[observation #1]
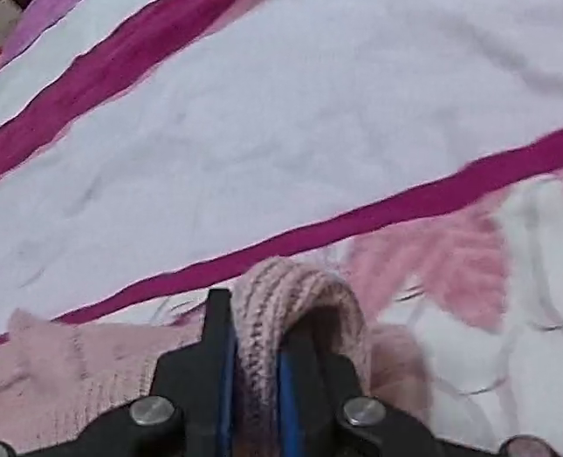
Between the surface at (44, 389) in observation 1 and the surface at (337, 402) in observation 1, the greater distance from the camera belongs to the surface at (44, 389) in observation 1.
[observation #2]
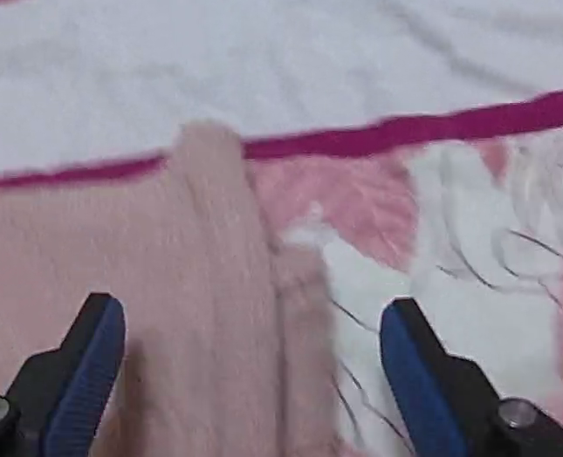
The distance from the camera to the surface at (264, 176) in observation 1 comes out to 24.1 cm.
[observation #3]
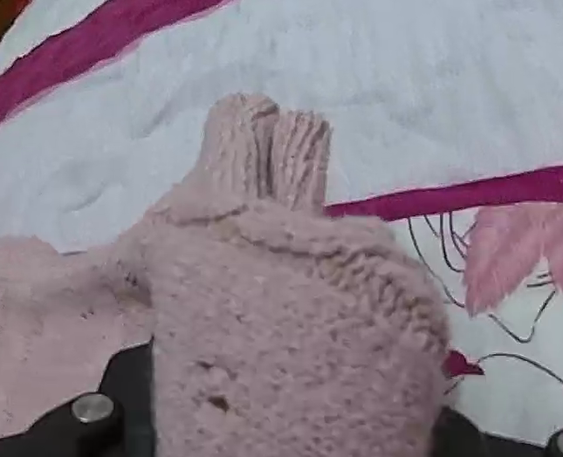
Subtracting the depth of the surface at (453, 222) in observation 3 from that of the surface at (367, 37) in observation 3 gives 7.2 cm.
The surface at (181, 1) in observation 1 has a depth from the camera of 42.7 cm.
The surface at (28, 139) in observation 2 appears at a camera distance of 22.6 cm.
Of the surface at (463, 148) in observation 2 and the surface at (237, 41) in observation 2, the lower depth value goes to the surface at (463, 148) in observation 2.
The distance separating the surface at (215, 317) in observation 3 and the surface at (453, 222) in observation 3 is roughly 11.8 cm.
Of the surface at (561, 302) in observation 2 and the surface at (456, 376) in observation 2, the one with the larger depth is the surface at (561, 302) in observation 2.
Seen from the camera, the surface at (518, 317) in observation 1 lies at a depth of 13.9 cm.
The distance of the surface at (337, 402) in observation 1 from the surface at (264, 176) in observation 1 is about 16.2 cm.
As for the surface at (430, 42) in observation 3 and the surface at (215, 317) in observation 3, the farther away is the surface at (430, 42) in observation 3.
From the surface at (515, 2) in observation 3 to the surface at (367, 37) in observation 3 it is 7.7 cm.
